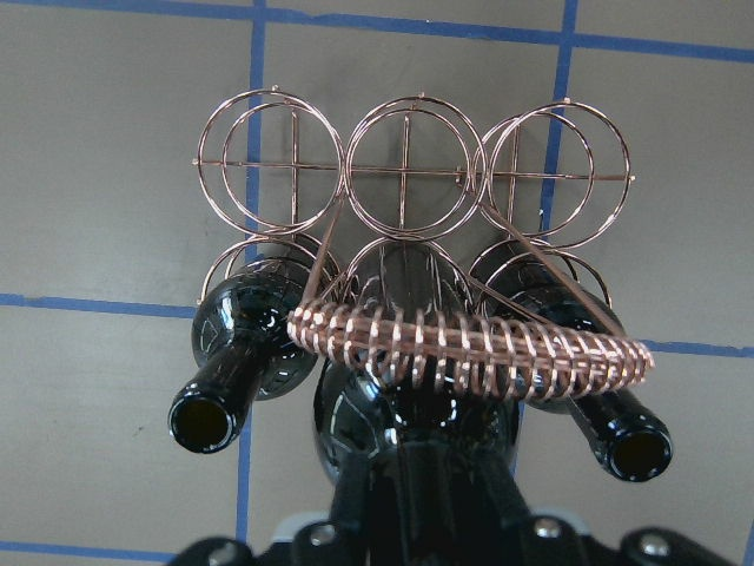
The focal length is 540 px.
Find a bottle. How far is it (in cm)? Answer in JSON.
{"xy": [247, 359], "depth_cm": 23.9}
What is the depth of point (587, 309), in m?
0.292
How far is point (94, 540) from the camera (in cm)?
50.3
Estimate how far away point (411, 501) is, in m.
0.125
